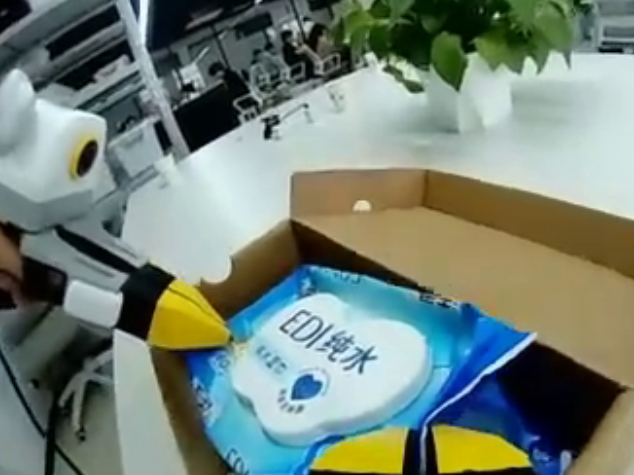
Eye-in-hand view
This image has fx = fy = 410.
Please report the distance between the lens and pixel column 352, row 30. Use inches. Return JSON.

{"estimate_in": 22.5}

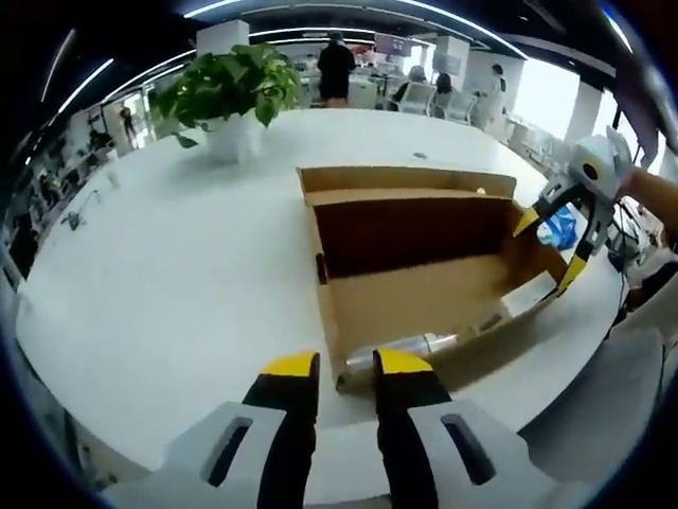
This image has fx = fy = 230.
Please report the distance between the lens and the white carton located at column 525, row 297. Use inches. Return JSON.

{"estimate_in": 6.8}

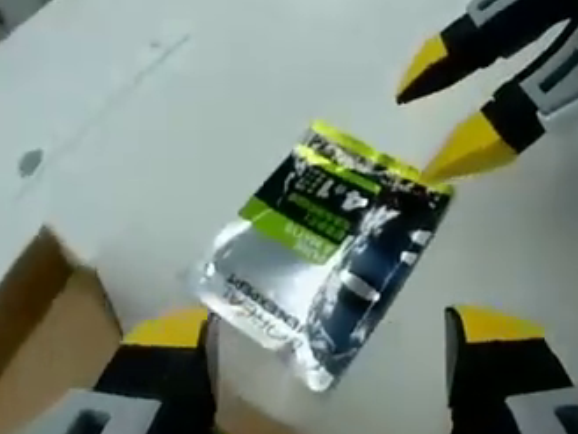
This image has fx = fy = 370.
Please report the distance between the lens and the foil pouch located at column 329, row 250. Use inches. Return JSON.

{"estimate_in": 9.1}

